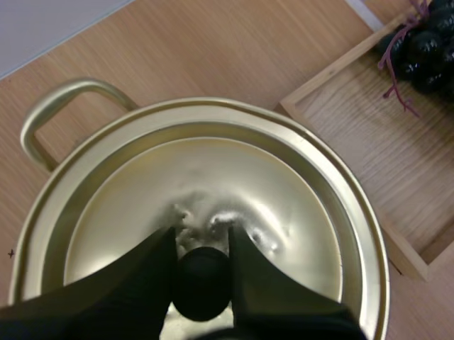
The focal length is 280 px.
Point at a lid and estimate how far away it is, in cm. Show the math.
Pixel: (203, 166)
Edge pixels: (40, 193), (378, 226)
Size in the image = √((378 - 40)² + (226 - 193)²) = 340 px
Actual size ≈ 16.1 cm
Depth = focal length × actual size / size in the image = 280 × 16.1 / 340 = 13.3 cm
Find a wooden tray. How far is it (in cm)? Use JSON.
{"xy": [399, 154], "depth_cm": 21.5}
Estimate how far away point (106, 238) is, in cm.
13.4
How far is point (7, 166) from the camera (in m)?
0.198
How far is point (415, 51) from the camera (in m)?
0.188
